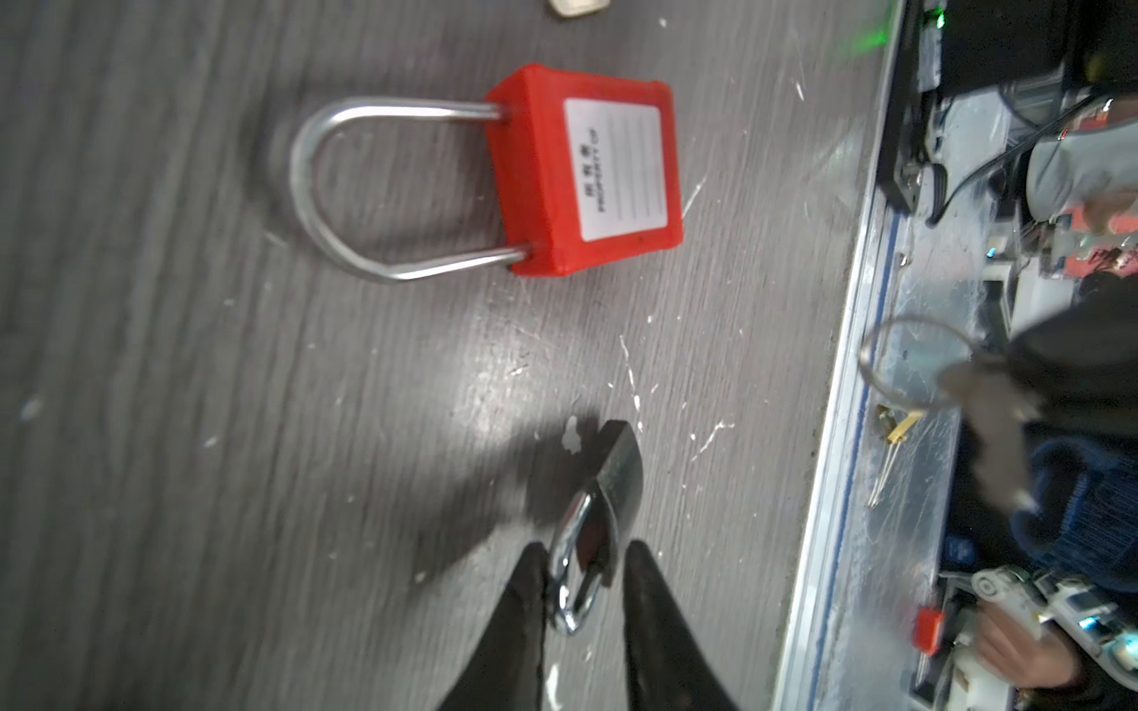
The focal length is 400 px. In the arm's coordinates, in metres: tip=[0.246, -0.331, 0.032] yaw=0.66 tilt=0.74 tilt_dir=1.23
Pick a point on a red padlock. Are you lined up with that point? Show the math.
Red padlock: at (578, 131)
Spot straight below the gripper: (580, 569)
Offset right in the image ≈ 0.000 m
Offset up in the image ≈ 0.093 m
Image right, in the arm's axes = (cos(yaw), sin(yaw)) = (cos(0.66), sin(0.66)) = (0.790, 0.613)
Image up, in the arm's axes = (-sin(yaw), cos(yaw)) = (-0.613, 0.790)
Move = offset right · image right + offset up · image up = 0.000 · (0.790, 0.613) + 0.093 · (-0.613, 0.790) = (-0.057, 0.073) m
New position = tip + move = (0.246, -0.331) + (-0.057, 0.073) = (0.189, -0.258) m
Length of the move = √((-0.057)² + 0.073²) = 0.093 m
Lined up (within 0.02 m)? 0.093 ≥ 0.02, so no
